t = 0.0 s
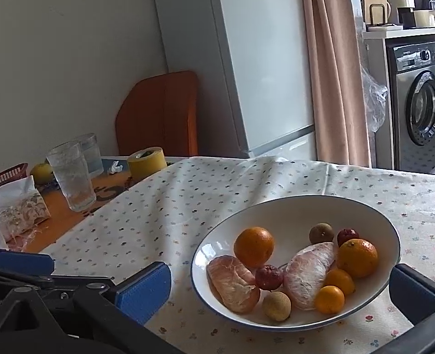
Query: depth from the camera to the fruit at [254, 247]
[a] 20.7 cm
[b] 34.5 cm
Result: [b] 34.5 cm
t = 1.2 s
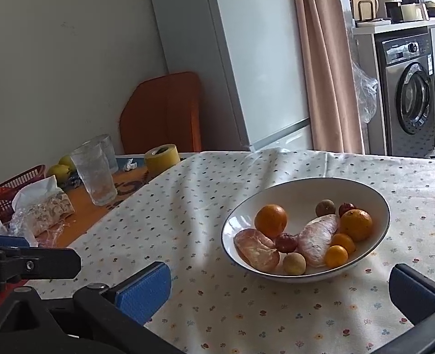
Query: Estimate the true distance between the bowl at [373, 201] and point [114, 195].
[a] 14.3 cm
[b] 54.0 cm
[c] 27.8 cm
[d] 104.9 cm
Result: [b] 54.0 cm
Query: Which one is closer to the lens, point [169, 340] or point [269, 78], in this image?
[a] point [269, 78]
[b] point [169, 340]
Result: [b] point [169, 340]
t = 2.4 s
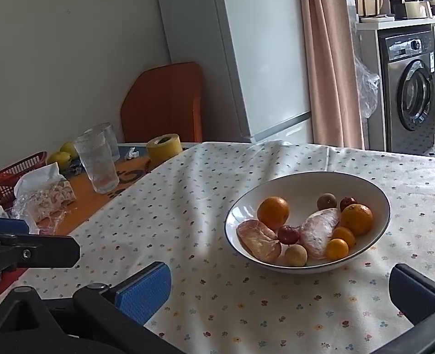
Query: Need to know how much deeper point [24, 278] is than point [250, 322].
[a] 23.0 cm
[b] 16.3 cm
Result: [b] 16.3 cm
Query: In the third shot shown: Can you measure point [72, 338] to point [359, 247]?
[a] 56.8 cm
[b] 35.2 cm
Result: [b] 35.2 cm
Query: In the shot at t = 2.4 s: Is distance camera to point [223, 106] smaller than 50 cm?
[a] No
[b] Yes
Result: [a] No
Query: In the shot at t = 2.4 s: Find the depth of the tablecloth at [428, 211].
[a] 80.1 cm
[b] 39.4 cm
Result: [b] 39.4 cm
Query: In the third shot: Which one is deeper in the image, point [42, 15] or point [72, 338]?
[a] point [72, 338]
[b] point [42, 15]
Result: [b] point [42, 15]
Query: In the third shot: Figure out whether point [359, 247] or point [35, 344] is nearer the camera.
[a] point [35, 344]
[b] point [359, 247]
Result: [a] point [35, 344]
